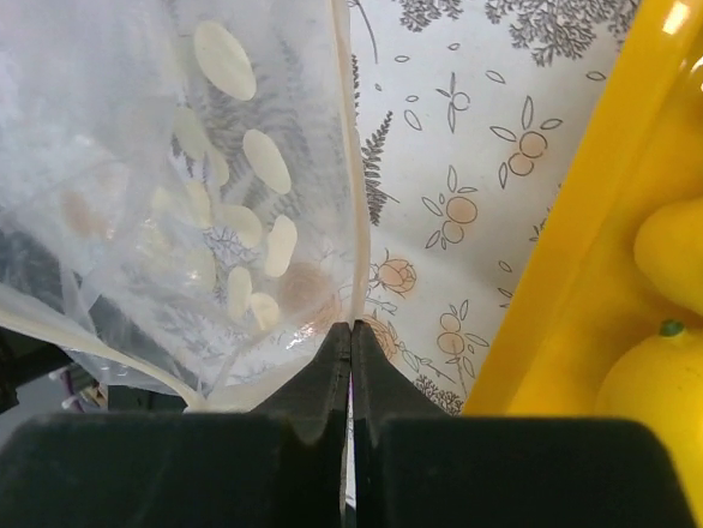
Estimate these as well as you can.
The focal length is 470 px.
Input: the depth at point <548, 161>? No need to be exact. Tell me briefly.
Output: It's 167 millimetres away.
Input: Which one is closer to the lens, point <127, 355> or point <182, 135>, in this image? Tell me briefly.
Output: Point <182, 135> is closer.
Input: Determine whether point <253, 133> or point <678, 142> is closer to the camera. Tell me briefly.
Output: Looks like point <678, 142>.
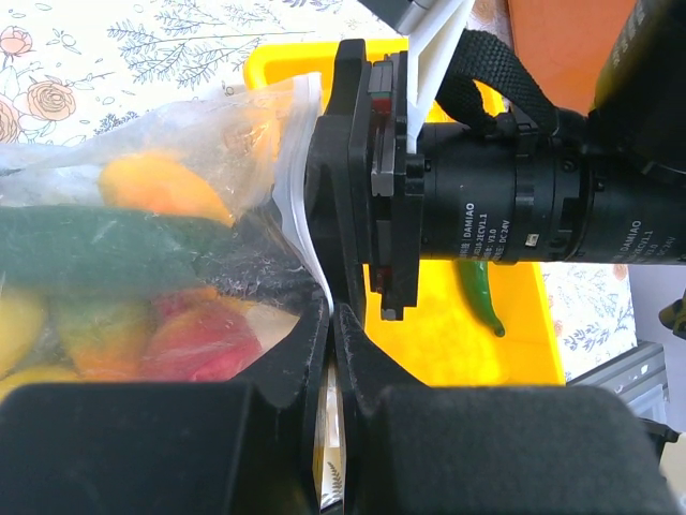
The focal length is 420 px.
Input: the depth at point <287, 385>? No need to be exact. Tell me briefly.
Output: It's 77 millimetres away.
Input: Which one is closer to the lens, point <494, 176> or point <385, 143>, in this image? Tell me briefly.
Output: Point <385, 143> is closer.
Input: Determine whether point <447, 320> or point <450, 226> is closer to the camera. Tell me briefly.
Output: Looks like point <450, 226>.
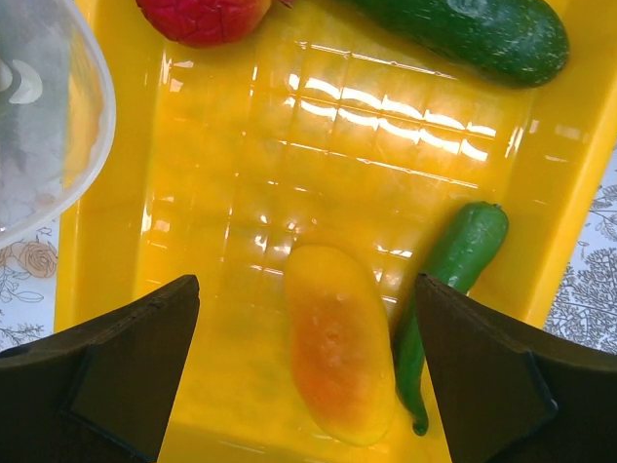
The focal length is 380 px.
Input: the depth at point <359, 141>? No need to be exact. Tell me briefly.
Output: It's 230 millimetres away.
Input: Which one is closer to the lens, point <234, 378> or point <304, 312>, in this image? Tell me briefly.
Output: Point <304, 312> is closer.
Input: Determine whether point <458, 346> or point <407, 242> is closer to the camera. Tell me briefly.
Output: Looks like point <458, 346>.
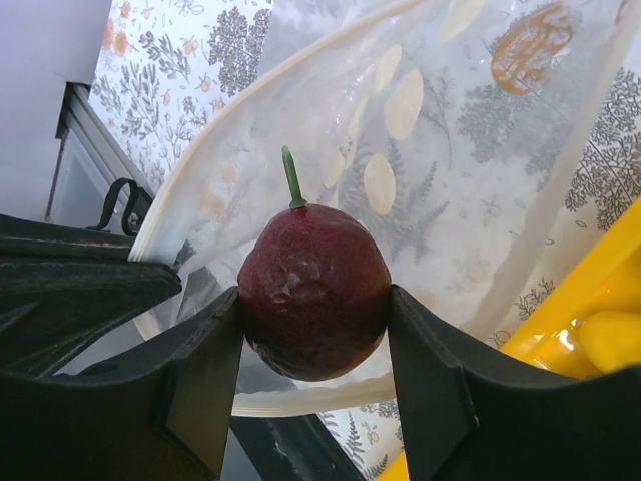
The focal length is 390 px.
Input: the depth at point <419, 164>? No need to be exact. Tell me briefly.
Output: It's 268 millimetres away.
Input: Which one is closer to the lens, point <133, 255> or point <506, 147>, in this image? Tell me briefly.
Output: Point <133, 255> is closer.
Input: Determine whether point <262, 20> or point <507, 325> is closer to the camera. Tell me briefly.
Output: Looks like point <507, 325>.
